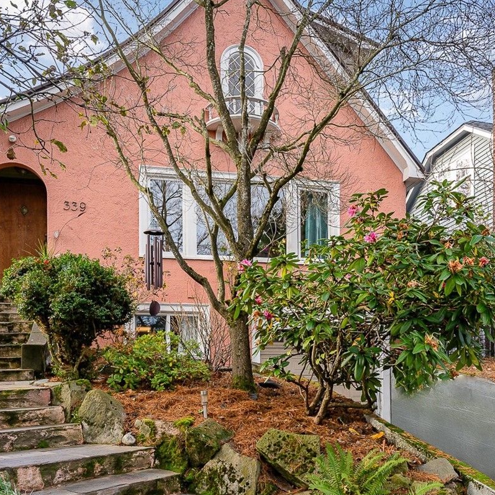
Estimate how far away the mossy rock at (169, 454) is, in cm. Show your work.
Opposite edges: (176, 435), (176, 472)
Real size ≈ 31.5 cm
Apparent size = 472 − 435 = 37 px
Focal length ≈ 580 px
Depth = focal length × real size / apparent size = 580 × 31.5 / 37 = 493.8 cm
